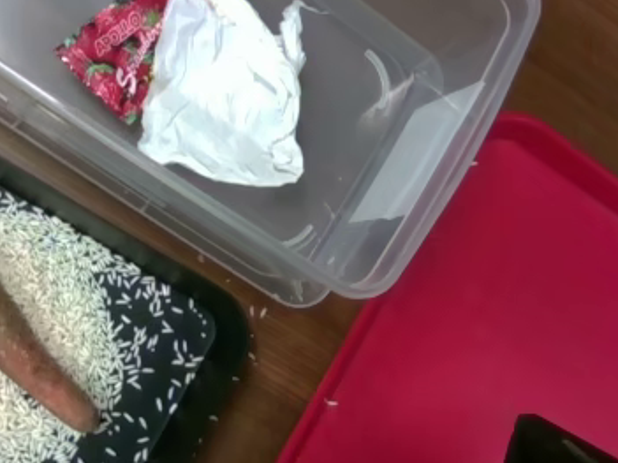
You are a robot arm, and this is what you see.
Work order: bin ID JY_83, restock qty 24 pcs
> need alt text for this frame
Overhead view of a clear bin holding wrappers, beside a red tray and a black tray of rice on a wooden surface.
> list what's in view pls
clear plastic bin, crumpled white wrapper, red strawberry wrapper, red tray, black tray, rice, brown elongated object, dark object at the edge
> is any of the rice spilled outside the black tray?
yes, a few grains on the table
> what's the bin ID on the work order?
JY_83
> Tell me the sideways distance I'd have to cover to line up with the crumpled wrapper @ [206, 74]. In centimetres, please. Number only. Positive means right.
-1.4
